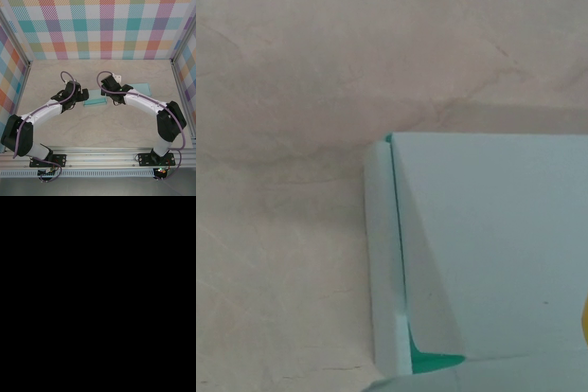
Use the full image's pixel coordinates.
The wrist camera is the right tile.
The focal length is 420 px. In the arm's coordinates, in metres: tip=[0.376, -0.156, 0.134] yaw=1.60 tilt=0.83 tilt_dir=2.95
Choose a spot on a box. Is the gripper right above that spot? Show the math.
Box: at (536, 245)
Going straight down, the gripper lands at: (315, 302)
Gap right in the picture ≈ 0.072 m
Gap up in the picture ≈ 0.021 m
Picture right, in the arm's axes = (cos(yaw), sin(yaw)) = (cos(1.60), sin(1.60)) = (-0.029, 1.000)
Picture up, in the arm's axes = (-sin(yaw), cos(yaw)) = (-1.000, -0.029)
Move = gap right × picture right + gap up × picture up = 0.072 × (-0.029, 1.000) + 0.021 × (-1.000, -0.029) = (-0.023, 0.071) m
Goal = tip + move = (0.376, -0.156) + (-0.023, 0.071) = (0.353, -0.085) m
Length of the move = √((-0.023)² + 0.071²) = 0.075 m
Lined up (within 0.02 m)? 0.075 ≥ 0.02, so no
